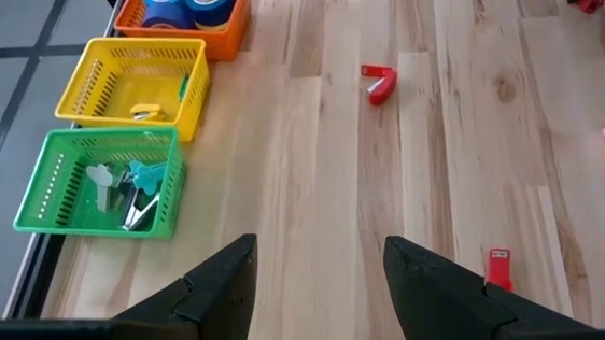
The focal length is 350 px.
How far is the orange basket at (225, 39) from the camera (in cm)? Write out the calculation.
True size ≈ 15.1 cm
Opposite edges: (118, 30), (244, 30)
Size in the image = 244 − 118 = 126 px
Depth = focal length × true size / size in the image = 350 × 15.1 / 126 = 41.9 cm
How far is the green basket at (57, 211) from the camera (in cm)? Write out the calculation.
True size ≈ 15.3 cm
Opposite edges: (30, 179), (183, 183)
Size in the image = √((183 − 30)² + (183 − 179)²) = 153 px
Depth = focal length × true size / size in the image = 350 × 15.3 / 153 = 35.0 cm
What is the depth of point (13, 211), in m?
1.455
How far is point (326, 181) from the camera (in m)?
0.363
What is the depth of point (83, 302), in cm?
35.6
